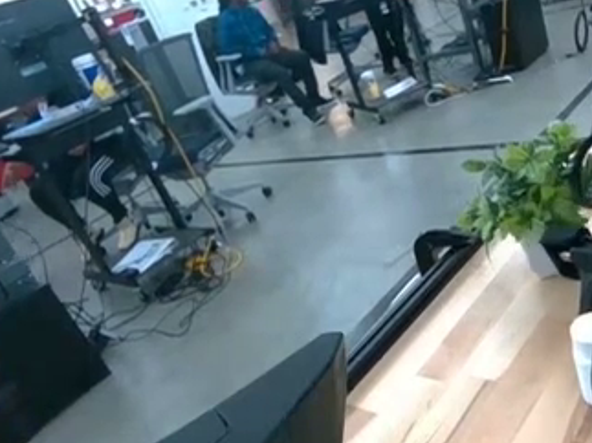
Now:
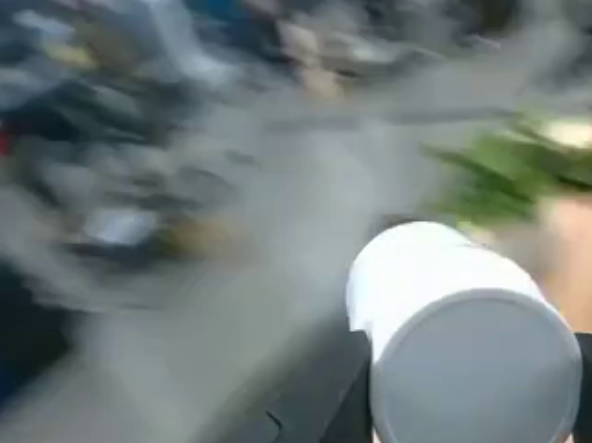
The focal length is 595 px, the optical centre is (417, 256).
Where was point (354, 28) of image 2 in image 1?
[378, 67]
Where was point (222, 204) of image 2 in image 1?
[245, 232]
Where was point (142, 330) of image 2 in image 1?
[165, 355]
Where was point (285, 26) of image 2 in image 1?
[316, 67]
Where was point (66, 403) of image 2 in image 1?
[90, 427]
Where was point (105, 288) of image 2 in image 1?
[129, 314]
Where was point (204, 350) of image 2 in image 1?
[226, 375]
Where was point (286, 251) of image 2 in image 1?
[308, 279]
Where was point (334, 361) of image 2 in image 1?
on the gripper
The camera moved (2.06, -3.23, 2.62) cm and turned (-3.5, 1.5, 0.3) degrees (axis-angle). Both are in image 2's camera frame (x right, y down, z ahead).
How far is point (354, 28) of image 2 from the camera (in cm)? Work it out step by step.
Match in image 1: (378, 67)
Lens distortion: small
Without the rotation = (378, 67) rotated by (3.5, -1.5, -0.3) degrees = (360, 26)
Parallax in x = 360 − 354 = 6 px, too small to triangulate
Depth by eye ≈ 379.7 cm
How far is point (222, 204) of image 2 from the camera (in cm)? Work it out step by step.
Match in image 1: (245, 232)
Lens distortion: small
Without the rotation = (245, 232) rotated by (3.5, -1.5, -0.3) degrees = (227, 196)
Parallax in y = 196 − 204 = -8 px, too small to triangulate
Depth by eye ≈ 325.5 cm
